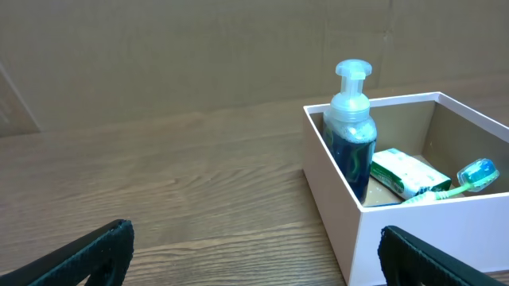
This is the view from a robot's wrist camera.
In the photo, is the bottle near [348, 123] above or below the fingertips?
above
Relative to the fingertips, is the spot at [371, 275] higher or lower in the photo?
lower
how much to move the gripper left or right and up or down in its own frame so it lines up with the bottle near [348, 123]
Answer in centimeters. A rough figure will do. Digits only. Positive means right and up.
10, -3
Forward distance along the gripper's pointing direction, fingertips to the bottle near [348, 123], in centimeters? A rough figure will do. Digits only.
19
